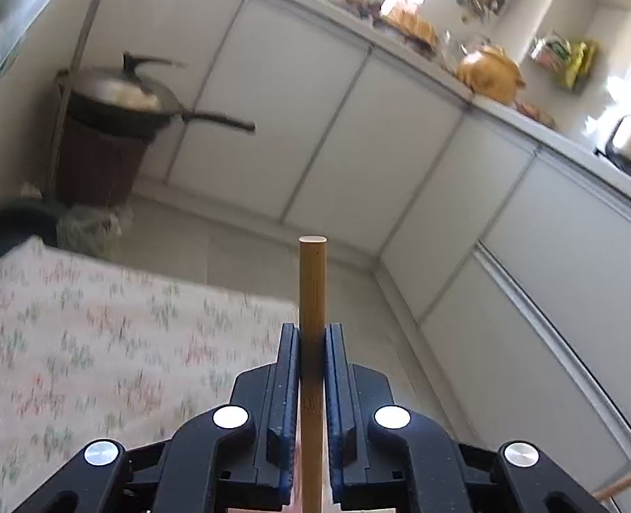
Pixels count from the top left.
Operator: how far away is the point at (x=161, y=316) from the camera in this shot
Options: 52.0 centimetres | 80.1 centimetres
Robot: 52.0 centimetres
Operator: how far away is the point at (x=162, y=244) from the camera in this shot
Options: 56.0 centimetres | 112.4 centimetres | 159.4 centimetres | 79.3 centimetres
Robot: 112.4 centimetres
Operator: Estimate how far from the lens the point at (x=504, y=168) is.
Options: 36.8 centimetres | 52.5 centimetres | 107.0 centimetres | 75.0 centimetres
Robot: 107.0 centimetres
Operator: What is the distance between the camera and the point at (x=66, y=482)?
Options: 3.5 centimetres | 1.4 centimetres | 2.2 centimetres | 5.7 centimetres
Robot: 5.7 centimetres
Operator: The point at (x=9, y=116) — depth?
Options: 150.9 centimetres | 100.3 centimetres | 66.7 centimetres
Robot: 66.7 centimetres
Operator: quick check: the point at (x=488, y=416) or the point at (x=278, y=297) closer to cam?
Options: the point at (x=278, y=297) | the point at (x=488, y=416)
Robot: the point at (x=488, y=416)
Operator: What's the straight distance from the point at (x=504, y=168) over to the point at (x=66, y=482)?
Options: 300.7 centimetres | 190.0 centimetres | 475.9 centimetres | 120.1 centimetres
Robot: 120.1 centimetres
